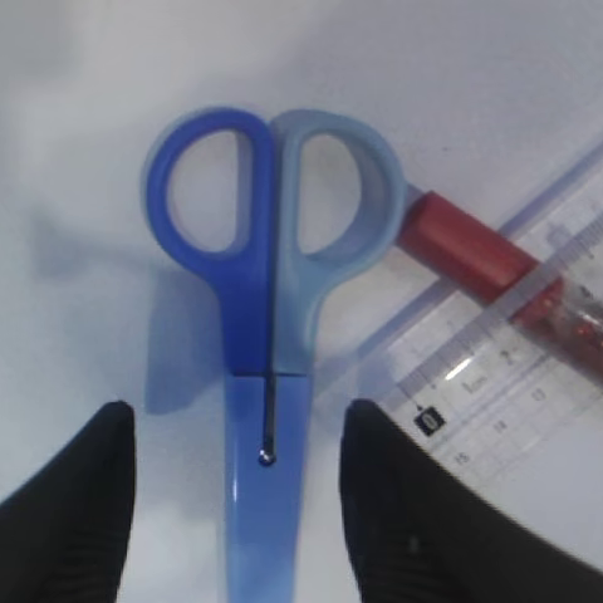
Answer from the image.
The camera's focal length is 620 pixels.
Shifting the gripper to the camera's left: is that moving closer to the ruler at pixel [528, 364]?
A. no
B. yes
A
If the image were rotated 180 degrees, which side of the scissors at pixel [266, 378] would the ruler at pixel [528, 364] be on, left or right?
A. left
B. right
A
